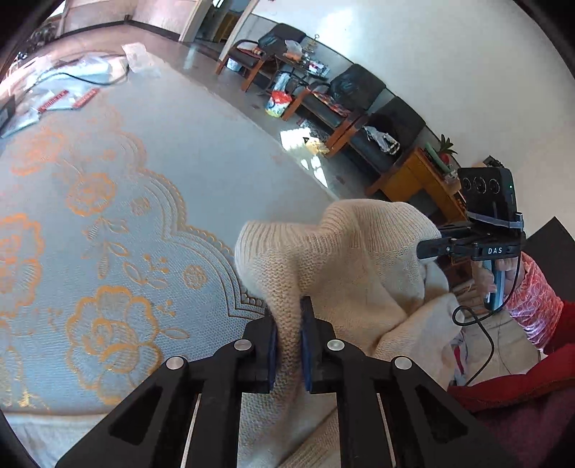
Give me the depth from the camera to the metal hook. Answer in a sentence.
I can't answer that: there isn't a metal hook in the photo.
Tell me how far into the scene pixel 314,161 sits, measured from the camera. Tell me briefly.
Maybe 217 cm.
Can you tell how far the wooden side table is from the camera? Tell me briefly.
The camera is 181 cm from the wooden side table.
